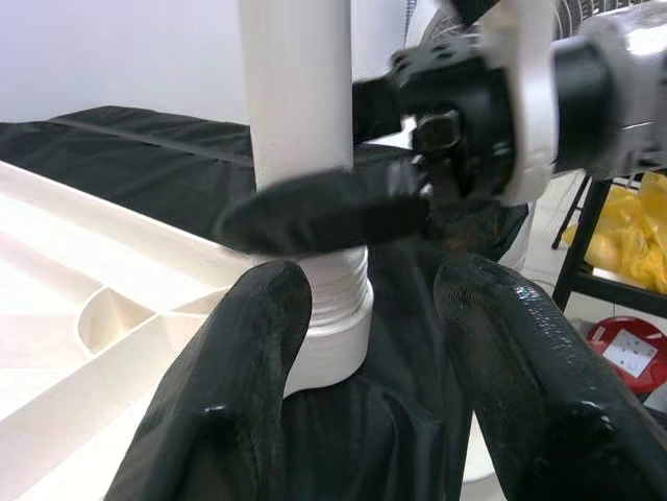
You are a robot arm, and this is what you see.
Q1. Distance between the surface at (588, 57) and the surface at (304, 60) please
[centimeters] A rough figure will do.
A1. 9

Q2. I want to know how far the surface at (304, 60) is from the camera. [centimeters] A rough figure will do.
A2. 14

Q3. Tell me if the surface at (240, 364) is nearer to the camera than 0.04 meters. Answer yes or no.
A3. no

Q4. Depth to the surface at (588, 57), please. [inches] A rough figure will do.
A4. 5

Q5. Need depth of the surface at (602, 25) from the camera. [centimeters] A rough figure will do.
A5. 14

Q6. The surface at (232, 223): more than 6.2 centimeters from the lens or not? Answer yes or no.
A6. yes

